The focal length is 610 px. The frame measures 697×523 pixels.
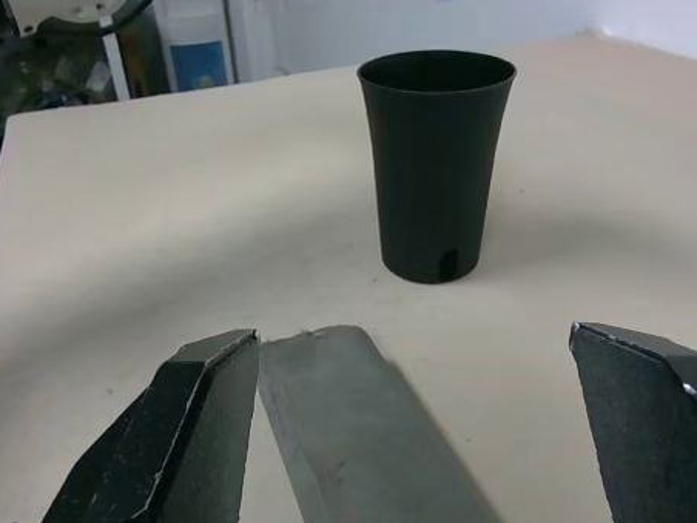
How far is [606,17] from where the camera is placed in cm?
83.7

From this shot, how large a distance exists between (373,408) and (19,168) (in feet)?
1.438

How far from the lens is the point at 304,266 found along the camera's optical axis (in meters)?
0.378

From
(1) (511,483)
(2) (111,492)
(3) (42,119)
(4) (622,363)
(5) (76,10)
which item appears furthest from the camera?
(3) (42,119)

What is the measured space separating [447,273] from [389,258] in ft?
0.118

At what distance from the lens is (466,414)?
0.878ft

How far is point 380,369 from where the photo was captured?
11.02 inches

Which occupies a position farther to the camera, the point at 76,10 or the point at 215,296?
the point at 215,296

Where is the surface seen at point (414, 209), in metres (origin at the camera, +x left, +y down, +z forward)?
(-0.035, -0.028, 0.333)

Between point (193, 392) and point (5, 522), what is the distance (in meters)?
0.215

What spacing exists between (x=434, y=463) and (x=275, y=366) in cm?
8.8

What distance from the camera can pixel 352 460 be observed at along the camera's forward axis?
0.230 meters

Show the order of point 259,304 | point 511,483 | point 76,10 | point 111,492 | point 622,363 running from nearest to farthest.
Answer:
point 111,492 → point 622,363 → point 511,483 → point 76,10 → point 259,304

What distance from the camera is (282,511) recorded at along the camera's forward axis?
22.4cm

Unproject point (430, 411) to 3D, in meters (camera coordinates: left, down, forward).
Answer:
(-0.037, 0.067, 0.270)

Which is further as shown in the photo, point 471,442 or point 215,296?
point 215,296

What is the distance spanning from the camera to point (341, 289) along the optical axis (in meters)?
0.355

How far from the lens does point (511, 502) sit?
0.227 m

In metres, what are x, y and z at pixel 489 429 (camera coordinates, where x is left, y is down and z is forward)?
(-0.061, 0.073, 0.260)

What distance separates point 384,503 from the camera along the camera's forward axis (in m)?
0.212

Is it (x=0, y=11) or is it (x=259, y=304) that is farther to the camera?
(x=259, y=304)

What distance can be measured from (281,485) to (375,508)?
43 mm

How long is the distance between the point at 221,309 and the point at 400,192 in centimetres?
11.9
